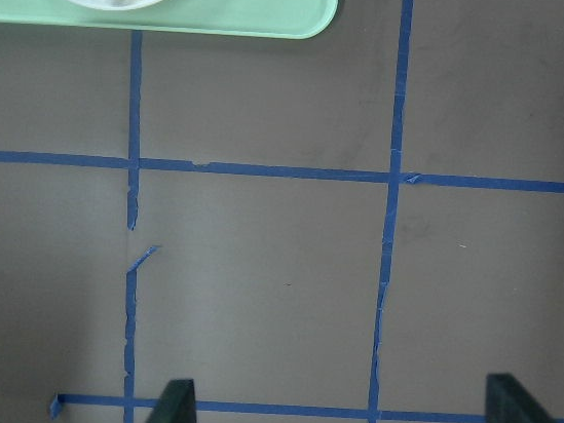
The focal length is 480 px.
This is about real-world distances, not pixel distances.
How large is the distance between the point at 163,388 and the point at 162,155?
232 mm

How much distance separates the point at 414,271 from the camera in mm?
457

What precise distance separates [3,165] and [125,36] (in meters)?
0.17

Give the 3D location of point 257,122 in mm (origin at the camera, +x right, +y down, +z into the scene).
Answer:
(-23, -82, 443)

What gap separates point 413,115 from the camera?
438mm

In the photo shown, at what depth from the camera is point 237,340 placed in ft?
1.55

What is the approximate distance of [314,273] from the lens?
1.512ft

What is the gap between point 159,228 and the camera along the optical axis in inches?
18.08

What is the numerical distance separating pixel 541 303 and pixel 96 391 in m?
0.45

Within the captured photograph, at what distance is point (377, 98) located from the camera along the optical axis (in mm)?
437

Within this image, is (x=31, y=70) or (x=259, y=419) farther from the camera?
(x=259, y=419)

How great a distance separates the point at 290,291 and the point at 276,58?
219 mm

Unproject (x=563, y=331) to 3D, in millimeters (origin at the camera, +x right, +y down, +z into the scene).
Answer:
(280, 119, 461)

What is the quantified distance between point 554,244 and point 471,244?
81 millimetres

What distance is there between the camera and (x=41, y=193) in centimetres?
45.8

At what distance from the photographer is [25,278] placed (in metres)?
0.47

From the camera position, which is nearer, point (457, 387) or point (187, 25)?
point (187, 25)

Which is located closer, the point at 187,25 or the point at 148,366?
the point at 187,25

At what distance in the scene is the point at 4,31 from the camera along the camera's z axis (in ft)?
1.44

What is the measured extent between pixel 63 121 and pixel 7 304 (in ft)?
0.61

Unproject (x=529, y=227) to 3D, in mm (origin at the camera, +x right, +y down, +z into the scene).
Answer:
(238, 15, 448)
